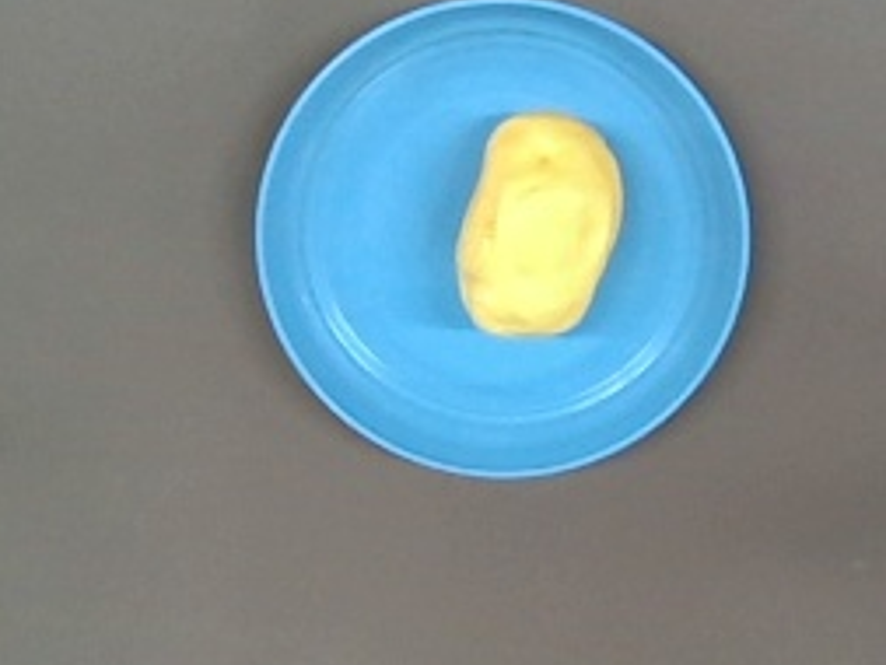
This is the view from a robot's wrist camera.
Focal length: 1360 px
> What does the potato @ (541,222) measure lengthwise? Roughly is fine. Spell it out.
Nine centimetres.
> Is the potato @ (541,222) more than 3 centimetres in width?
Yes.
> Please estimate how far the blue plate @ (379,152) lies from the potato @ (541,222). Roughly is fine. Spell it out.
Eight centimetres.
